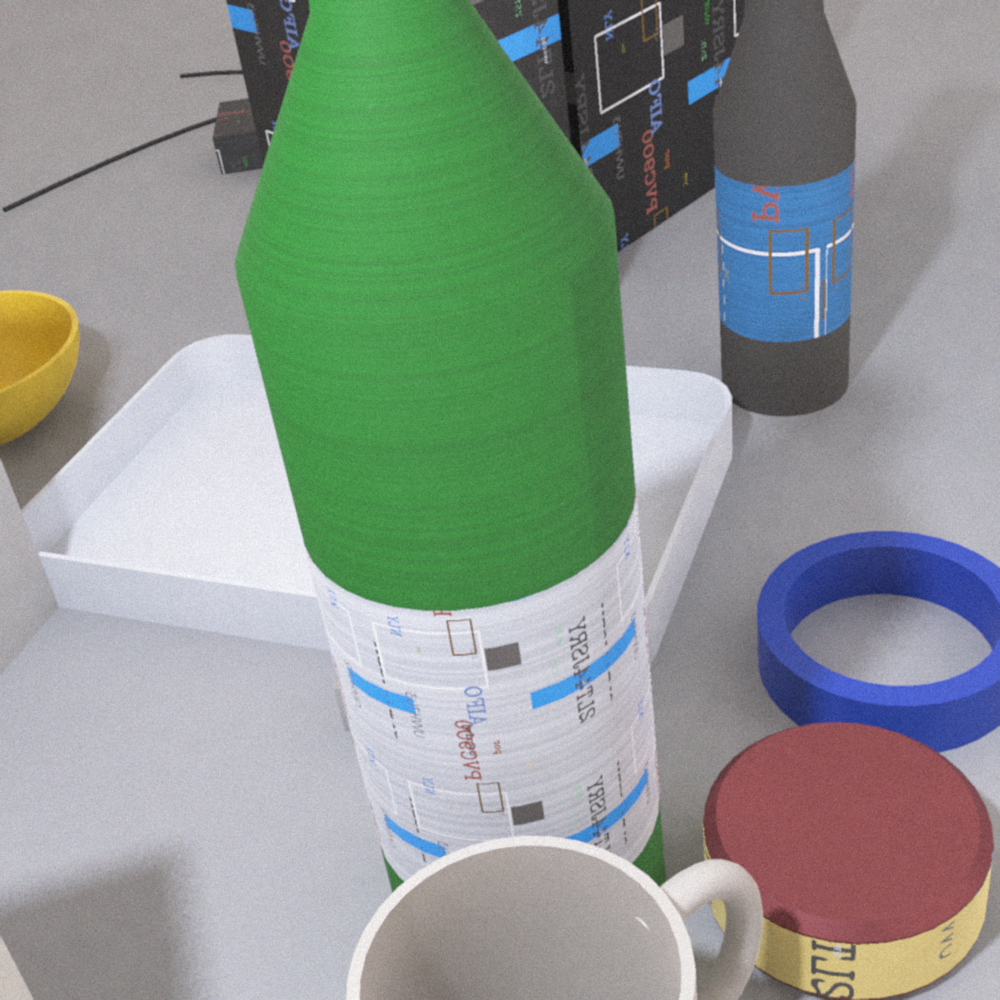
The range from the camera to the can located at column 854, row 857 is 41.5cm.
The surface at column 449, row 117 sits 29.0cm from the camera.
From the lens, the surface at column 689, row 536 is about 57.8cm away.
The distance from the camera to the surface at column 341, row 647 is 37.1cm.
Seen from the camera, the surface at column 925, row 96 lies at a depth of 94.9cm.
The surface at column 468, row 15 sits 29.5cm from the camera.
Comparing the surface at column 665, row 810 and the surface at column 341, row 537, the more distant object is the surface at column 665, row 810.
